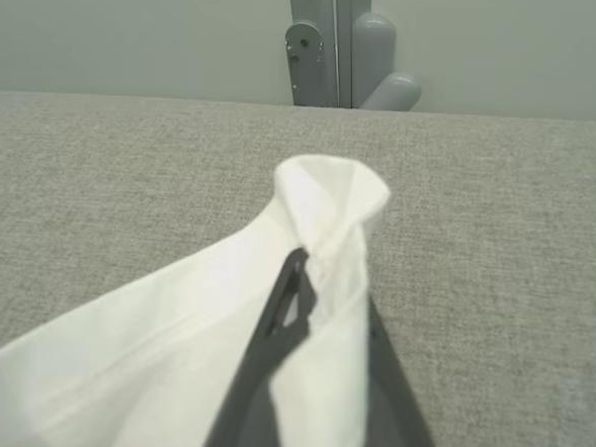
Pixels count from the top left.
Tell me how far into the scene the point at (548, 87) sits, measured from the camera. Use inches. 15.8
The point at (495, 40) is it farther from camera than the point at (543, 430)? yes
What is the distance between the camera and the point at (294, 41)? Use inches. 16.5
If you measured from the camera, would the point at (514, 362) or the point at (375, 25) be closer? point at (514, 362)
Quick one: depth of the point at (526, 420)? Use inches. 4.1
